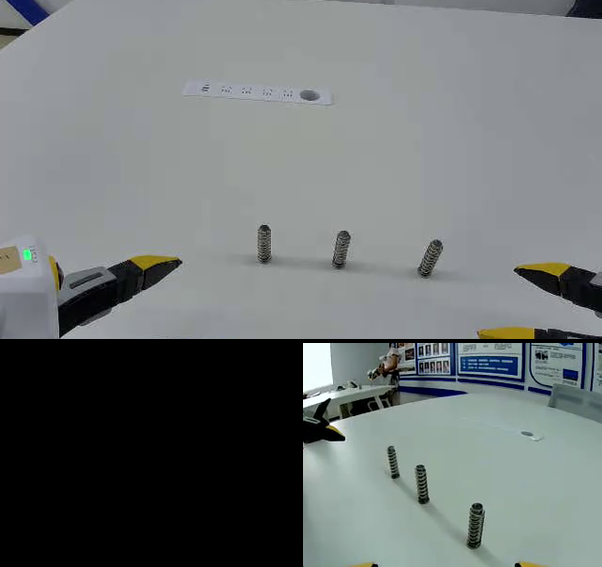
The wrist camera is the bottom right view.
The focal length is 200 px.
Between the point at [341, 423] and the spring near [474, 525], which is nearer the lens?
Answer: The spring near [474, 525] is the nearer one.
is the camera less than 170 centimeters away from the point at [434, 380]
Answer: no
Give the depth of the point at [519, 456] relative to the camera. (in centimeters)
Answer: About 42.0 centimeters from the camera.
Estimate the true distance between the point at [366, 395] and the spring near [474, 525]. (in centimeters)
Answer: Straight line: 222.2 centimeters.
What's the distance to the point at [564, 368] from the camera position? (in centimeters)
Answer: Approximately 174.1 centimeters.
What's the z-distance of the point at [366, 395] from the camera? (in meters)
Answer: I'd say 2.029 meters.
